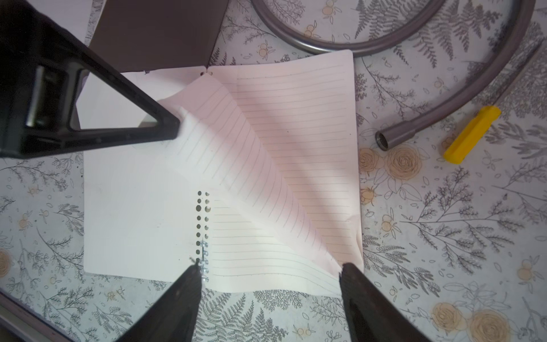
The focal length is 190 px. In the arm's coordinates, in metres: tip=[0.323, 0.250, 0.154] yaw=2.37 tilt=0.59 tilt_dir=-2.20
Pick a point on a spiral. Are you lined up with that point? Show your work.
Spiral: pixel (204, 255)
Going straight down, the gripper lands at: (282, 230)
Gap right in the image: about -0.097 m
Gap up in the image: about -0.032 m
Image right, in the arm's axes = (cos(yaw), sin(yaw)) = (cos(2.37), sin(2.37)) = (-0.717, 0.697)
Image up, in the arm's axes = (-sin(yaw), cos(yaw)) = (-0.697, -0.717)
Move = gap right * image right + gap up * image up = -0.097 * (-0.717, 0.697) + (-0.032) * (-0.697, -0.717) = (0.092, -0.045) m
Target = tip + move = (0.323, 0.250) + (0.092, -0.045) = (0.415, 0.205) m
Distance to move = sqrt(0.092^2 + (-0.045)^2) = 0.102 m
Lined up (within 0.02 m)? 0.102 >= 0.02, so no
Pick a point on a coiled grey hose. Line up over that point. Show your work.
Coiled grey hose: pixel (399, 35)
Going straight down, the gripper lands at: (282, 230)
Gap right in the image: about 0.129 m
Gap up in the image: about 0.203 m
Image right, in the arm's axes = (cos(yaw), sin(yaw)) = (cos(2.37), sin(2.37)) = (-0.717, 0.697)
Image up, in the arm's axes = (-sin(yaw), cos(yaw)) = (-0.697, -0.717)
Move = gap right * image right + gap up * image up = 0.129 * (-0.717, 0.697) + 0.203 * (-0.697, -0.717) = (-0.234, -0.056) m
Target = tip + move = (0.323, 0.250) + (-0.234, -0.056) = (0.089, 0.194) m
Distance to move = sqrt((-0.234)^2 + (-0.056)^2) = 0.241 m
Lined up already (within 0.02 m)? 0.241 >= 0.02, so no
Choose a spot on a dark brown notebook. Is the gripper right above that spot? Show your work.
Dark brown notebook: pixel (160, 33)
Going straight down, the gripper lands at: (282, 230)
Gap right in the image: about -0.168 m
Gap up in the image: about 0.245 m
Image right, in the arm's axes = (cos(yaw), sin(yaw)) = (cos(2.37), sin(2.37)) = (-0.717, 0.697)
Image up, in the arm's axes = (-sin(yaw), cos(yaw)) = (-0.697, -0.717)
Move = gap right * image right + gap up * image up = -0.168 * (-0.717, 0.697) + 0.245 * (-0.697, -0.717) = (-0.050, -0.293) m
Target = tip + move = (0.323, 0.250) + (-0.050, -0.293) = (0.273, -0.043) m
Distance to move = sqrt((-0.050)^2 + (-0.293)^2) = 0.297 m
Lined up (within 0.02 m)? 0.297 >= 0.02, so no
